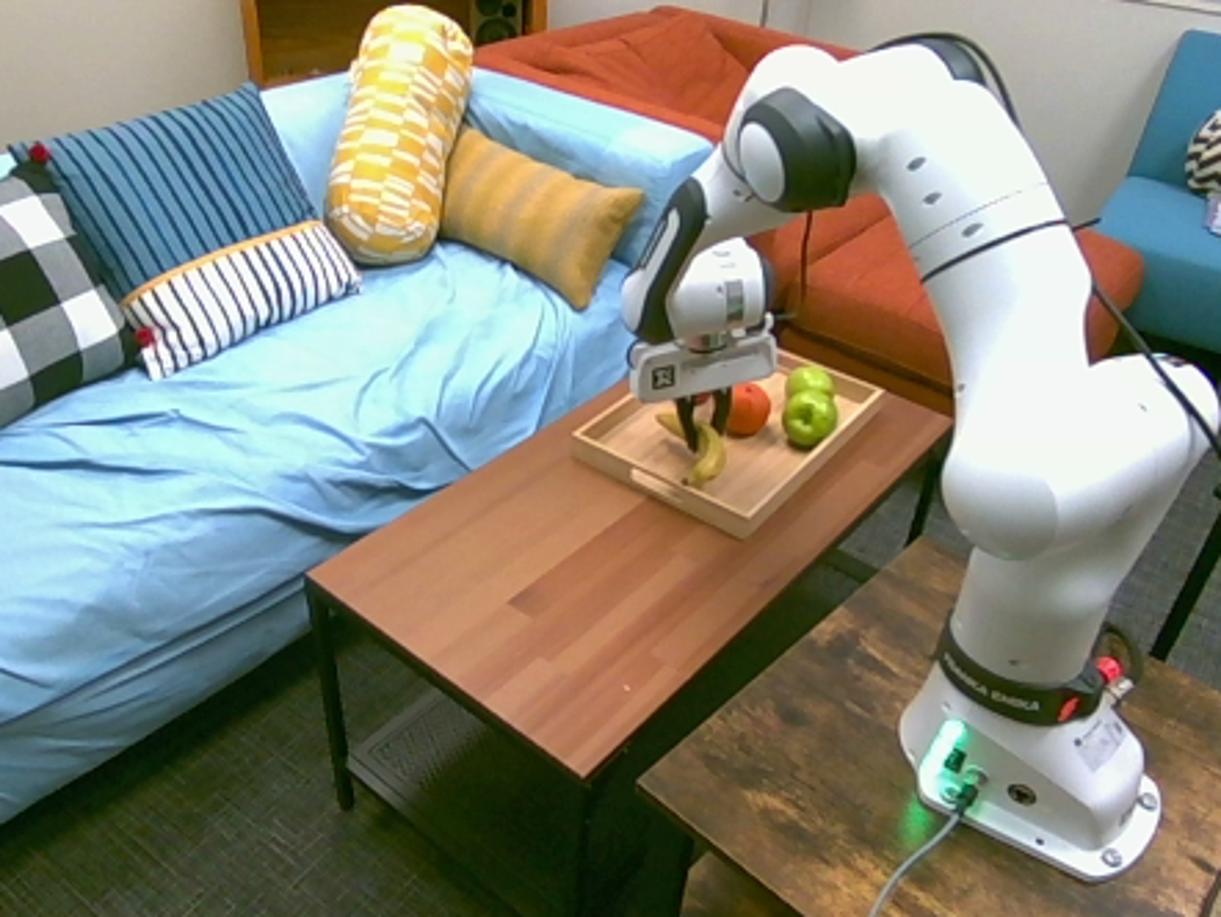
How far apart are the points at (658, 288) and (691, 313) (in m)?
0.055
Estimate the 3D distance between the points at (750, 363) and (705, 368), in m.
0.063
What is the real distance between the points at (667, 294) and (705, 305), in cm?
6.4
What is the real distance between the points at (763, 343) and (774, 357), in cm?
2.8
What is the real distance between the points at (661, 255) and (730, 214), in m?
0.117
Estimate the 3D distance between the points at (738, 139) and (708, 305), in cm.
22.8
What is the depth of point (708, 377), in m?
1.447
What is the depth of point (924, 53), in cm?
89.1
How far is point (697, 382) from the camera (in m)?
1.447
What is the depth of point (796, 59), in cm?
98.3
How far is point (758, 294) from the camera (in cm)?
126.9
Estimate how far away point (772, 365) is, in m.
1.464
